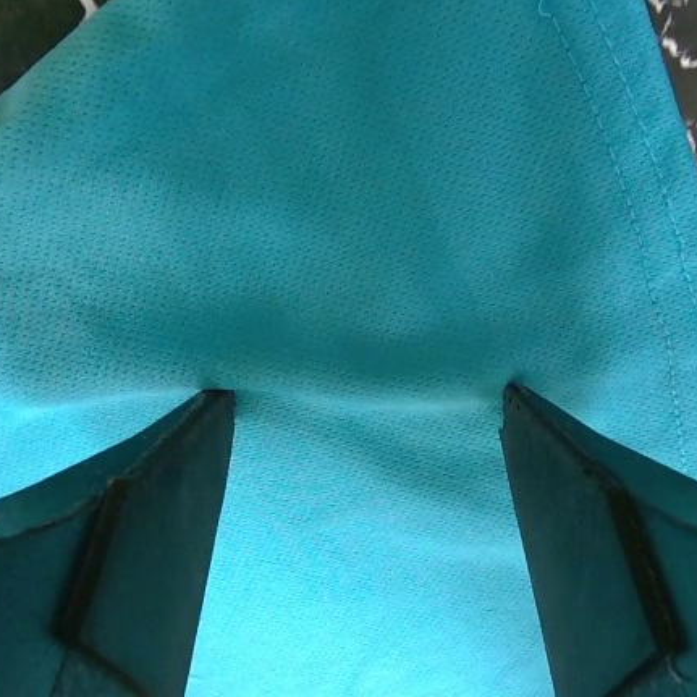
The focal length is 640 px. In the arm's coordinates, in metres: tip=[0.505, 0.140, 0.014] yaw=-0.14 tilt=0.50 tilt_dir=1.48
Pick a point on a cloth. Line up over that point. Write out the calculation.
Cloth: pixel (356, 175)
Where the gripper would land: (364, 398)
Gap right in the image ≈ -0.001 m
Gap up in the image ≈ 0.052 m
Image right, in the arm's axes = (cos(yaw), sin(yaw)) = (cos(-0.14), sin(-0.14)) = (0.990, -0.140)
Image up, in the arm's axes = (-sin(yaw), cos(yaw)) = (0.140, 0.990)
Move = gap right × image right + gap up × image up = -0.001 × (0.990, -0.140) + 0.052 × (0.140, 0.990) = (0.006, 0.052) m
Target = tip + move = (0.505, 0.140) + (0.006, 0.052) = (0.511, 0.192) m
Distance to move = √(0.006² + 0.052²) = 0.052 m
Lined up already (within 0.02 m)? 0.052 ≥ 0.02, so no
